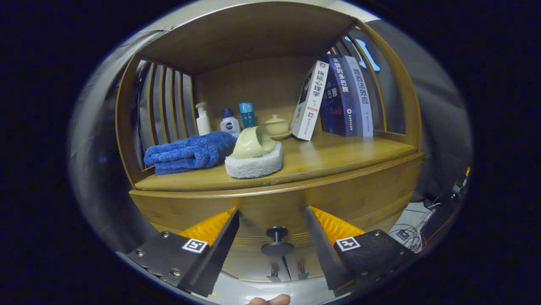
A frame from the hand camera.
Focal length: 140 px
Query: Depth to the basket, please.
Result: No basket visible.
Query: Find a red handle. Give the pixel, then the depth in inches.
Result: Not in frame.
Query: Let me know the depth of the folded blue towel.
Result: 8 inches.
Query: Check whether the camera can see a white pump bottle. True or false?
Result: True.
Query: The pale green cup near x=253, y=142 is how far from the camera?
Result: 7 inches.
